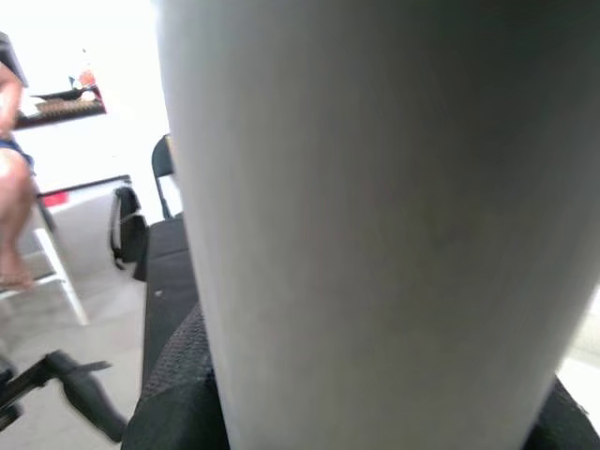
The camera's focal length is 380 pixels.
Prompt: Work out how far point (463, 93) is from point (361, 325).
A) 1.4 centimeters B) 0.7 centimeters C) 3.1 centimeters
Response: C

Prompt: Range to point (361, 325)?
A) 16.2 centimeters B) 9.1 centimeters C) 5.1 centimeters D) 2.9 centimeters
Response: C

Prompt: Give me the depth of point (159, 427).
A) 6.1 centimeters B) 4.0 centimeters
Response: A

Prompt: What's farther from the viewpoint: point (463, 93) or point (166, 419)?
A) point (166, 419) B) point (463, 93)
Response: A

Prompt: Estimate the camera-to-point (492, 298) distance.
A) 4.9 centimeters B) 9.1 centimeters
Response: A

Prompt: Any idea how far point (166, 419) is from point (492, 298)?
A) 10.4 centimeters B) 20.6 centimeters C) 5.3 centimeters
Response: C

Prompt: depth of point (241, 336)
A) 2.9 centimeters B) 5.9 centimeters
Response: B

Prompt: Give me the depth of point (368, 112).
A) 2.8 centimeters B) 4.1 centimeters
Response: B

